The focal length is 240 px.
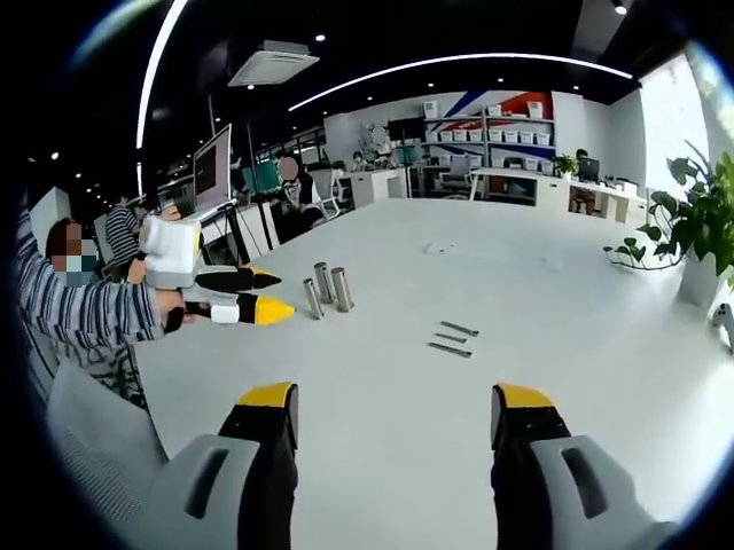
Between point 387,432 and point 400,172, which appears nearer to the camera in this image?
point 387,432

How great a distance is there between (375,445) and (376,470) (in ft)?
0.082

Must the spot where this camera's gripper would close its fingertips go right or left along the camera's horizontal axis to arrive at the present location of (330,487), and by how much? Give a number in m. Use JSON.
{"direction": "left", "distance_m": 0.045}

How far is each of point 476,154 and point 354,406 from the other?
17.698 feet

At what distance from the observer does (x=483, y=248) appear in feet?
1.687

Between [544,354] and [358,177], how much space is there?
12.144 feet

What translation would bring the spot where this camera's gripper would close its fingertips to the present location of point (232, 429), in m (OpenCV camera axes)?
(-0.055, -0.011, -0.065)

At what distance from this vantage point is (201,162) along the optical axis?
641 mm

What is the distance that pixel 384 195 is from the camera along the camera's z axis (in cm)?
369.5

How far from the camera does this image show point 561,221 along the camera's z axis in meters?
0.661

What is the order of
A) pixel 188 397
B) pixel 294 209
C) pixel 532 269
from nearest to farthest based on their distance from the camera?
1. pixel 188 397
2. pixel 532 269
3. pixel 294 209

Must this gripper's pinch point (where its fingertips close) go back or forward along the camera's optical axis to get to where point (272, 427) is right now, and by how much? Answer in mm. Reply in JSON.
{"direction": "back", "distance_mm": 60}

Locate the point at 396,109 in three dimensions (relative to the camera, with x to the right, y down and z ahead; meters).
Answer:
(0.351, -4.157, 4.816)

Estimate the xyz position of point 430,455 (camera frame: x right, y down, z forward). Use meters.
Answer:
(0.040, 0.143, 0.161)

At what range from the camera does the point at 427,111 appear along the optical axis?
4.539 metres

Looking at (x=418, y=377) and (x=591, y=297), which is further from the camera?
(x=591, y=297)

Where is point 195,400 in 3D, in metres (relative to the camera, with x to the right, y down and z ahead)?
(-0.236, 0.151, 0.214)

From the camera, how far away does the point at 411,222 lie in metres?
0.740

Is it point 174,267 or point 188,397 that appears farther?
point 188,397

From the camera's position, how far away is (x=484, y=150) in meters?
4.196

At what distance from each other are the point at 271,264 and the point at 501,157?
5.092 meters

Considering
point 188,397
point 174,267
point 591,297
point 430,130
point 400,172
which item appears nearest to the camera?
point 174,267

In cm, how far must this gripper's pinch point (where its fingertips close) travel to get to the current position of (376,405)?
10.6

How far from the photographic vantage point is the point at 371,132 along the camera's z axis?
516.2 centimetres

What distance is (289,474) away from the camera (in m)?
0.059

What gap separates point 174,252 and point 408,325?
0.292m

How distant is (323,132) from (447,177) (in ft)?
11.294
